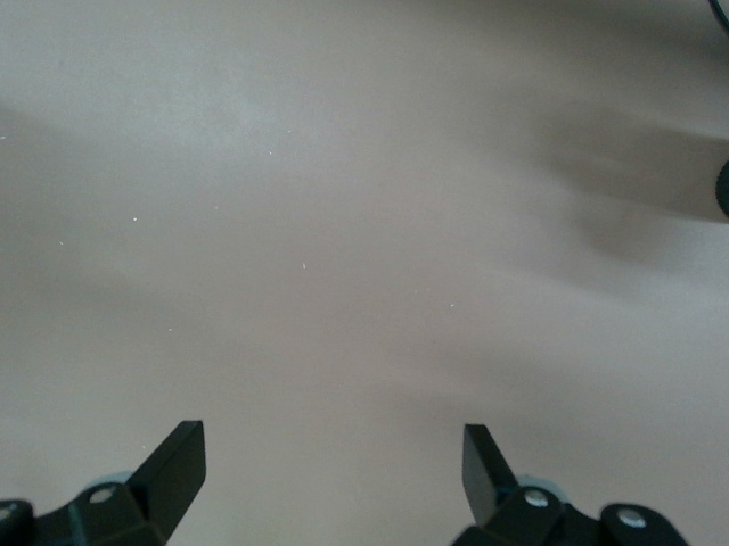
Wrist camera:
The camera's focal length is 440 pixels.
Tell me how far into the scene pixel (596, 142) sits, measured from the camera.
Roughly 52.7 centimeters from the viewpoint.
How far is it from pixel (83, 239) over to pixel (553, 192)?
~59.3 centimeters
Pixel (619, 221) is how far from pixel (521, 423)?
Best guess: 28.6 centimeters.
Between pixel (596, 142) and pixel (338, 181), how far is it?
It comes to 31.4 centimeters.
Please report the distance between the lens and pixel (553, 192).
Around 53.6 centimeters.
Camera distance of pixel (518, 104)?
It's roughly 52.4 centimeters from the lens.
